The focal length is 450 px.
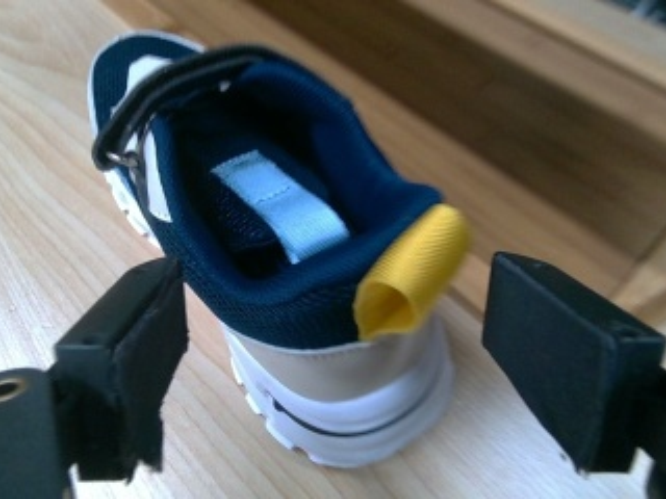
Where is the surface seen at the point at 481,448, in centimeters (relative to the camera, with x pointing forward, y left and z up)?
(17.5, -5.6, -7.5)

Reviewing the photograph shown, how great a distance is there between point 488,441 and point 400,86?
0.202 m

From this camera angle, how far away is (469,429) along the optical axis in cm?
17.8

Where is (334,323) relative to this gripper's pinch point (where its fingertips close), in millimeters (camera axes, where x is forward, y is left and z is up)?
(9, 0, -13)

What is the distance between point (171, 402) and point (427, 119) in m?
0.201

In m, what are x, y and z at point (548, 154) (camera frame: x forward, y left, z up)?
(0.255, -0.117, 0.052)

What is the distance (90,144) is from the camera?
0.242 meters

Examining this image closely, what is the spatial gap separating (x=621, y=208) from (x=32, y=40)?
0.370 metres

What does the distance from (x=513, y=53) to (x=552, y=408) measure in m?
0.280

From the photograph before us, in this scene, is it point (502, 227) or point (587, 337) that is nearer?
point (587, 337)

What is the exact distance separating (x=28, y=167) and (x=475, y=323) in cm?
24.0

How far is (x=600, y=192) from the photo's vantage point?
243 mm

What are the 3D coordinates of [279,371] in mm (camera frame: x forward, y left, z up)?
(139, 17, -38)

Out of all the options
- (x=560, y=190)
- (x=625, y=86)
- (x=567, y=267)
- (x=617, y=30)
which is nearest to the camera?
(x=567, y=267)

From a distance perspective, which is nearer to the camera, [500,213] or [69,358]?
[69,358]

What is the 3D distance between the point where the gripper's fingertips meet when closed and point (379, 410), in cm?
5.9

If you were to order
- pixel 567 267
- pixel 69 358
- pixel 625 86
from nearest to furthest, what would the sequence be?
pixel 69 358 → pixel 567 267 → pixel 625 86

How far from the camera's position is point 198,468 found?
16.3 centimetres

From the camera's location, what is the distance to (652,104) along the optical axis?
280mm

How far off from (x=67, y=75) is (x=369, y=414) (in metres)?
0.272

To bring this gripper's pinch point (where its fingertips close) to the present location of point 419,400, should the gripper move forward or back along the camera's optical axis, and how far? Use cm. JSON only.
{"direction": "forward", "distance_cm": 4.4}

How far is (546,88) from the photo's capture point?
0.284m

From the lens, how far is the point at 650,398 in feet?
0.230

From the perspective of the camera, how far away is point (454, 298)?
20.6 centimetres

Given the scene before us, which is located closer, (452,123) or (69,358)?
(69,358)

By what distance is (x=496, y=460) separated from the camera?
0.173 metres

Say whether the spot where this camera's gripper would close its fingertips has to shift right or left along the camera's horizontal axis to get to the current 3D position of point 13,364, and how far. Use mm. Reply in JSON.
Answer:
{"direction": "left", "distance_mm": 132}
